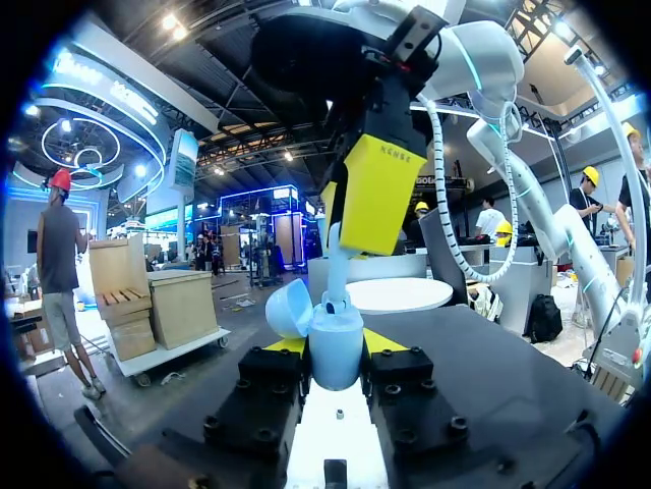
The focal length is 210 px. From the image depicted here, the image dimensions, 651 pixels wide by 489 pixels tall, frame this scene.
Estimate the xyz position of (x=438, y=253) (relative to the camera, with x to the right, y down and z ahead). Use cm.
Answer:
(63.0, 2.3, 119.9)

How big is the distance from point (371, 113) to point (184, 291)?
149.9 cm

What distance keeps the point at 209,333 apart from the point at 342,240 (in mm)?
1676

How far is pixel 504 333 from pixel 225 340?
178.4 cm

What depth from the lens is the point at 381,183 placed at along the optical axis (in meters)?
0.071

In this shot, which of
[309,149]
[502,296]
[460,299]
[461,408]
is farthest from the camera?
[309,149]

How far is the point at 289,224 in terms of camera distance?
5.782 m

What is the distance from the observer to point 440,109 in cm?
278.5

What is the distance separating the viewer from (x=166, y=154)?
288.9 centimetres

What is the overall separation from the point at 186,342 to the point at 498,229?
9.530 feet

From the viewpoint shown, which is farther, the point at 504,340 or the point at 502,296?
the point at 502,296

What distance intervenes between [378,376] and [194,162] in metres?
4.136

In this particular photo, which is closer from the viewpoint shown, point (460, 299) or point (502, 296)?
point (460, 299)

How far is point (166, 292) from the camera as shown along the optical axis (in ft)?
3.272

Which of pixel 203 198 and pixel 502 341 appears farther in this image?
pixel 203 198

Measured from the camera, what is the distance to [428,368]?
7.1 cm

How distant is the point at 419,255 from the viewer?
1506 millimetres

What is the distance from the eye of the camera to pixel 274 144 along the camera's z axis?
531.5 centimetres

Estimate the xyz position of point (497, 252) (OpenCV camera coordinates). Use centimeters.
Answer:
(168.9, 2.9, 175.9)

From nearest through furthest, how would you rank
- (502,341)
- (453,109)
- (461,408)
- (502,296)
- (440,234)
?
(461,408) → (502,341) → (440,234) → (502,296) → (453,109)

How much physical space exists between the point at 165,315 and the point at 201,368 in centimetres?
45.7

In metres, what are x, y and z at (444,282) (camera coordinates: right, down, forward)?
(0.656, 0.201, 1.167)

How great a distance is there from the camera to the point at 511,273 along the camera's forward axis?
1554 mm
